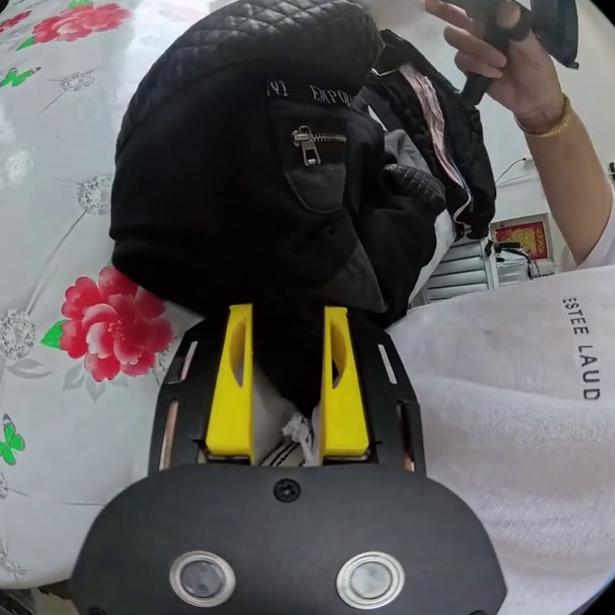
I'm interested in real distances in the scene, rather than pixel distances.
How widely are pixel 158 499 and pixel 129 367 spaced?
4.86 inches

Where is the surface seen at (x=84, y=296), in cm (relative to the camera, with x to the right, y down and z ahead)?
(-14.5, -0.7, 11.3)

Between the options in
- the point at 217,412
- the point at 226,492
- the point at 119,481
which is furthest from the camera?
the point at 119,481

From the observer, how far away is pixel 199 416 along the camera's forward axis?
65 mm

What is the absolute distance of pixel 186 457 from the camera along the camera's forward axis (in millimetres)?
54

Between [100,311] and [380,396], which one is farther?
[100,311]

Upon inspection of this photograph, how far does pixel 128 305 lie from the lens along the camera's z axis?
0.133 metres

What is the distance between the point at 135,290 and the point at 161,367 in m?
0.057

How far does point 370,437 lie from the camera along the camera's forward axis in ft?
0.215

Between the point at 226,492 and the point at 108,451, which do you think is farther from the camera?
the point at 108,451

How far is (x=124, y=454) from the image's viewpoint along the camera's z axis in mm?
113

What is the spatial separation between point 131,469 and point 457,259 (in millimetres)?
2032

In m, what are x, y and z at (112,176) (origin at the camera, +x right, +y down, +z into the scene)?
(-0.145, -0.099, 0.124)

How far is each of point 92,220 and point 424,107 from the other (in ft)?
2.905

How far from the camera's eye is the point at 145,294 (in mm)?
142

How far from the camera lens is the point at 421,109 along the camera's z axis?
545 millimetres

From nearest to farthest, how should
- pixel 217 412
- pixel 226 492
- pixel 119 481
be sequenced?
pixel 226 492 < pixel 217 412 < pixel 119 481

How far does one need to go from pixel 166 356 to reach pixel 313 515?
0.479 ft

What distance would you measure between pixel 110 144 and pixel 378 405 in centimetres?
24.5

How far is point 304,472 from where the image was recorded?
0.050 meters

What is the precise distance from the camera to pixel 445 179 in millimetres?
651

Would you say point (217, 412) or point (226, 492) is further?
point (217, 412)

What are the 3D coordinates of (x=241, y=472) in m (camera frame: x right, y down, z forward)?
(-0.016, 0.040, 0.048)
